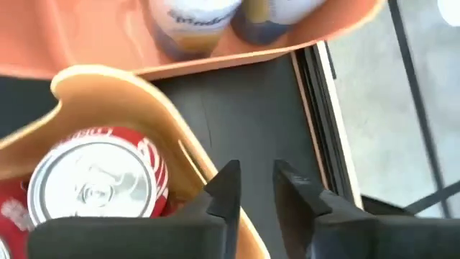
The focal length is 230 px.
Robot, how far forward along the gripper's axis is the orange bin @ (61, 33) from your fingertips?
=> Close to 0.137 m.
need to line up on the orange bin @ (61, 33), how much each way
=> Just 0.171 m to the left and 0.065 m up.
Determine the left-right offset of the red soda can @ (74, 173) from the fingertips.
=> Close to 0.082 m to the left.
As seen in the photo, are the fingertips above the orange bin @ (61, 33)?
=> No.
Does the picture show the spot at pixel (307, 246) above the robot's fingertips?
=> No.
